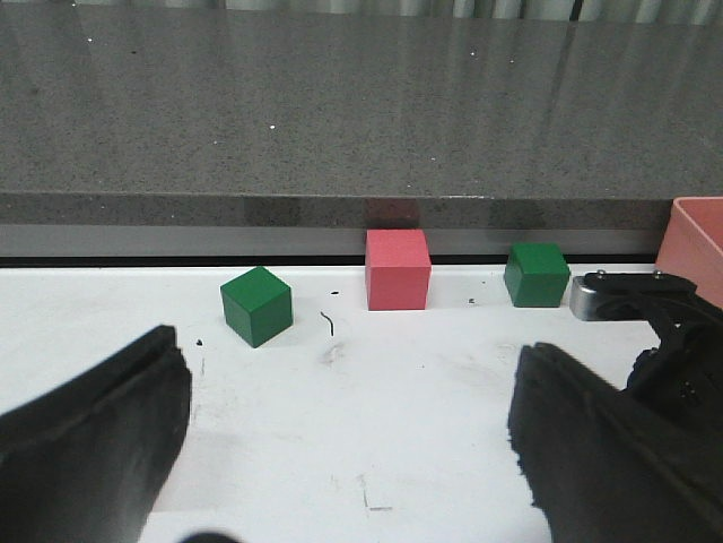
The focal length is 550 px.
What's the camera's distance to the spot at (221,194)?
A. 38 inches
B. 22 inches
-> B
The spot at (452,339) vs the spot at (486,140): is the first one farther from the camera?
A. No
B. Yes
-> A
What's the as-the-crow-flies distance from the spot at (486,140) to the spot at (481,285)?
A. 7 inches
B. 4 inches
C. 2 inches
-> A
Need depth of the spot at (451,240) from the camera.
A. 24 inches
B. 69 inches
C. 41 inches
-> A
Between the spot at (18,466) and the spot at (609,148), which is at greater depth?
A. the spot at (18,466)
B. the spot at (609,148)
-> B
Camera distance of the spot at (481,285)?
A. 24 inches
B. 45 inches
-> A
